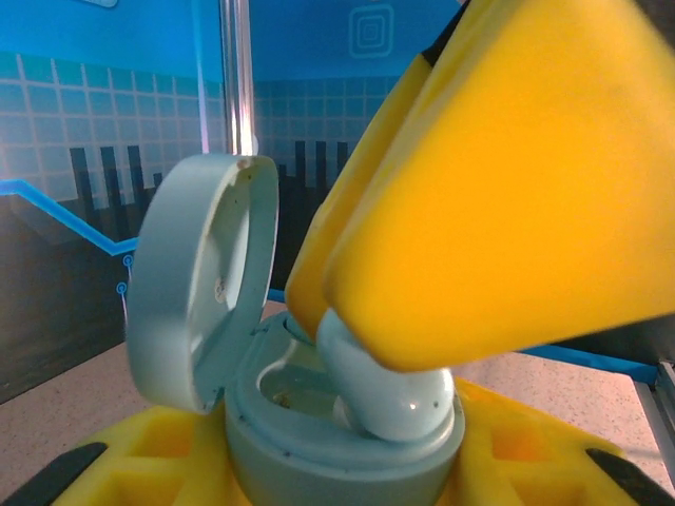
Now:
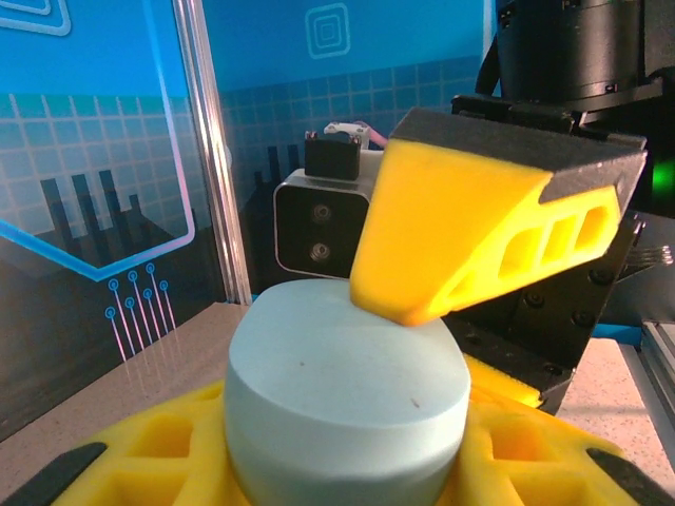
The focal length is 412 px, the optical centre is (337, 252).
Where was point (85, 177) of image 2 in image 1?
[114, 150]
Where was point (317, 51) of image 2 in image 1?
[358, 50]
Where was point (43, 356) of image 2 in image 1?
[51, 324]
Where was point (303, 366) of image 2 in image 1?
moved
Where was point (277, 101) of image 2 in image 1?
[311, 96]
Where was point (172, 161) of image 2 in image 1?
[199, 145]
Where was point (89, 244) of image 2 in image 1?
[109, 217]
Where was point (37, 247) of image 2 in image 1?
[58, 214]
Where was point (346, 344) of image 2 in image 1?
moved
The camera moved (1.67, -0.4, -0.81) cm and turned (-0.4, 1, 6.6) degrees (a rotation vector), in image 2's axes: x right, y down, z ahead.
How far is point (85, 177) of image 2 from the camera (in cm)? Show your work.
Same point in image 1: (114, 150)
Lens distortion: small
With the camera's turn undone = (114, 150) rotated by (0.4, -1, -6.6) degrees = (94, 173)
Disparity in x = 94 - 85 = 9 px, too small to triangulate
Estimated depth ≈ 58.9 cm
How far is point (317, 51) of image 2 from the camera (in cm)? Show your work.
Same point in image 1: (358, 50)
Lens distortion: small
With the camera's turn undone = (358, 50) rotated by (0.4, -1, -6.6) degrees = (327, 46)
Disparity in x = 327 - 317 = 10 px
Pixels from centre = 327 - 337 = -10 px
Depth = (focal length · move right - pixels from centre · move ahead) / disparity = (412 · 1.67 - (-10) · (-0.81)) / 10 = (688.04 - 8.1) / 10 = 679.94 / 10 = 68.0 cm
